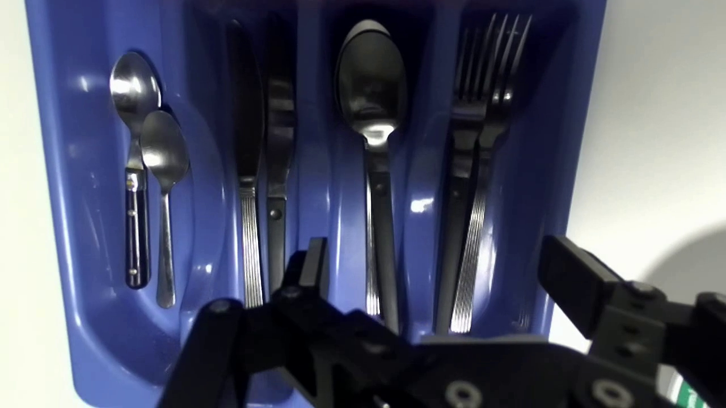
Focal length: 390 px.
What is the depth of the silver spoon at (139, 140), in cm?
24.7
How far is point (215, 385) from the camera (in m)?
0.079
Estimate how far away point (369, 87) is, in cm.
21.6
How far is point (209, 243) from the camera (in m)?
0.253
